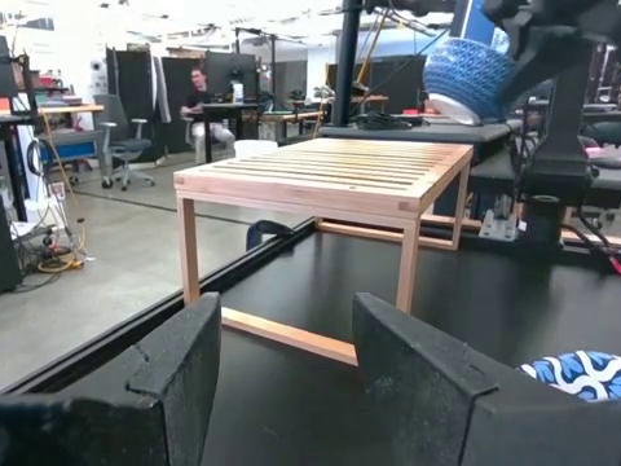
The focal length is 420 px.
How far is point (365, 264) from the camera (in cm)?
62.9
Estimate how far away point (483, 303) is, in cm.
50.6
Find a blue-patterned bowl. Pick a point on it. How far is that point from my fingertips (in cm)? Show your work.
Where the fingertips would meet: pixel (288, 310), depth: about 11.0 cm
Blue-patterned bowl: pixel (468, 70), depth: about 45.8 cm
Forward = object depth - fingertip depth = 45.8 - 11.0 = 34.8 cm
Right of the fingertips: about 23.2 cm
Down from the fingertips: about -20.3 cm
Distance = sqrt(forward^2 + right^2 + down^2) = sqrt(34.8^2 + 23.2^2 + (-20.3)^2) = 46.5 cm
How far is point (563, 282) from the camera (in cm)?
55.2
